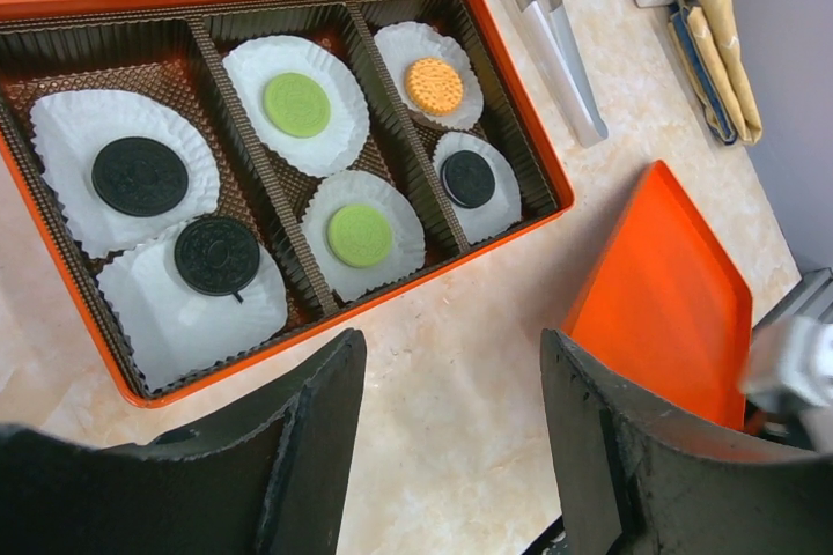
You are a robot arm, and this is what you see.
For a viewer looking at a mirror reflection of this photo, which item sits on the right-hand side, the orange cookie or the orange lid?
the orange cookie

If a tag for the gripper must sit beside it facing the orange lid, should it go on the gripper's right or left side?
right

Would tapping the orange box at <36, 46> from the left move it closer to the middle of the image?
yes

